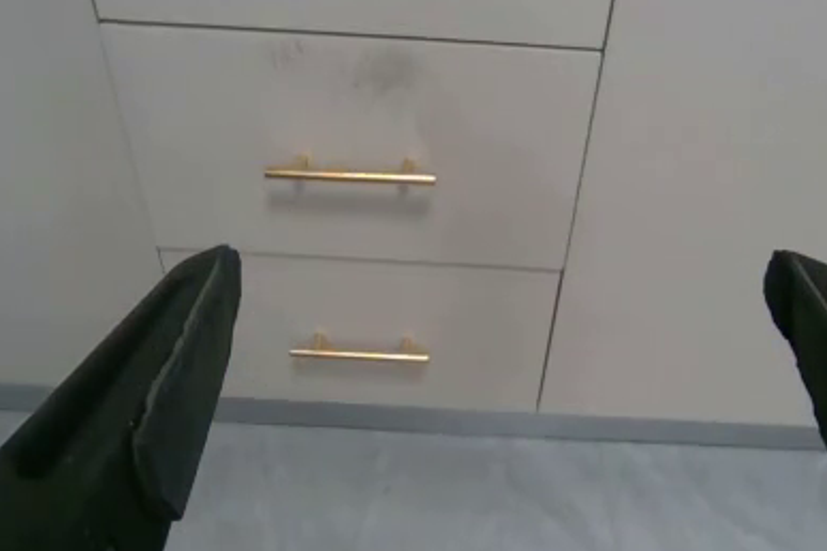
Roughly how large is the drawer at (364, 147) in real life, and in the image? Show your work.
Actual size ~ 41.3 cm
Edges: (129, 135), (580, 159)
Apparent size = sqrt((580 - 129)**2 + (159 - 135)**2) = 452 px
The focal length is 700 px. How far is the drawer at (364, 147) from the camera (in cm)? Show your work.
Depth = focal length * actual size / apparent size = 700 * 41.3 / 452 = 64.0 cm
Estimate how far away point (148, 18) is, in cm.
55.8
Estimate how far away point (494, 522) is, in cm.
83.6
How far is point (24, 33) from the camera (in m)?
0.57
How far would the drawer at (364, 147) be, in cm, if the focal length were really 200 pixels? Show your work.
Depth = focal length * actual size / apparent size = 200 * 41.3 / 452 = 18.3 cm
